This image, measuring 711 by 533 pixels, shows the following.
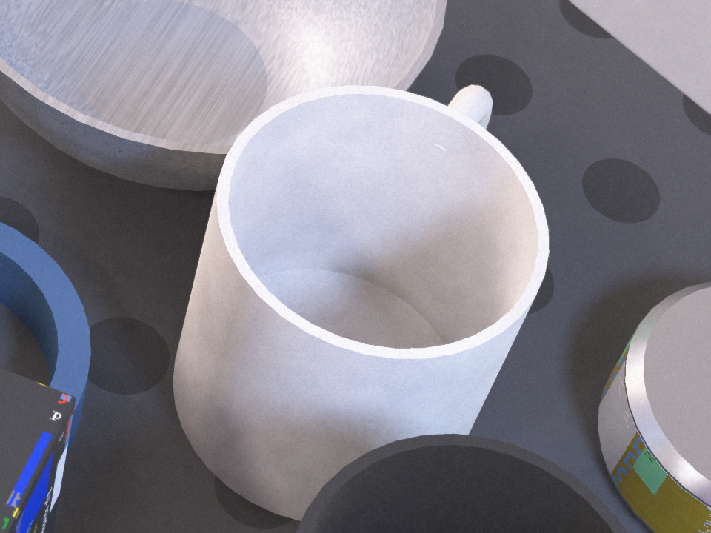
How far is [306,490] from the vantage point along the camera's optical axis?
0.544 metres

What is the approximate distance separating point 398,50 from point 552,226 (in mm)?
76

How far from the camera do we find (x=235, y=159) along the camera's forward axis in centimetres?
51.6

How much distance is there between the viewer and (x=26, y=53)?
0.622 metres

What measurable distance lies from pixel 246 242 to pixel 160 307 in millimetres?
36

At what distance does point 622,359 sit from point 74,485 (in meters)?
0.163

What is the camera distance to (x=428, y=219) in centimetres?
57.3

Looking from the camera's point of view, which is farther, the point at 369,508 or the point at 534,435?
the point at 534,435

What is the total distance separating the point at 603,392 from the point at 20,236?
0.585ft

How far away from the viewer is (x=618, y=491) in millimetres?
585

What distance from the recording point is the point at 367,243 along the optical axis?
1.942 feet

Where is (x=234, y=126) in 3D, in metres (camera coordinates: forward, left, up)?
(0.631, 0.038, 0.044)

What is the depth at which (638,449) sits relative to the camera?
0.563 metres

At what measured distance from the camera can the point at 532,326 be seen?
0.613m

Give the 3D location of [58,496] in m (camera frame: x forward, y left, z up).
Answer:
(0.478, 0.071, -0.055)

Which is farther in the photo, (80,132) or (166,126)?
(166,126)

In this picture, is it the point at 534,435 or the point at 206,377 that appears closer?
the point at 206,377
